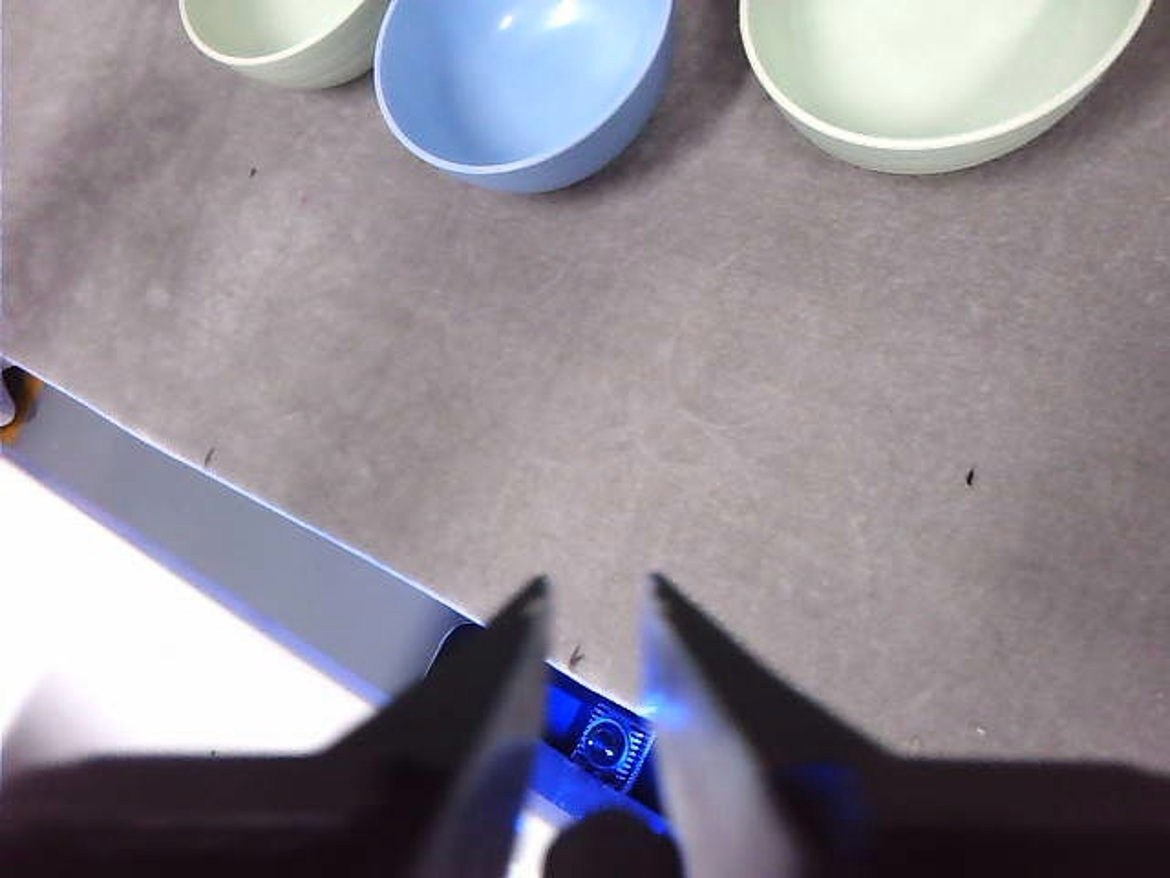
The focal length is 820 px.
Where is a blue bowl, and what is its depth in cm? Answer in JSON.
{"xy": [518, 96], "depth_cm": 40.1}
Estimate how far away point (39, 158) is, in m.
0.521
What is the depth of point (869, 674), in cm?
29.4
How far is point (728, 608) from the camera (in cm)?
31.6
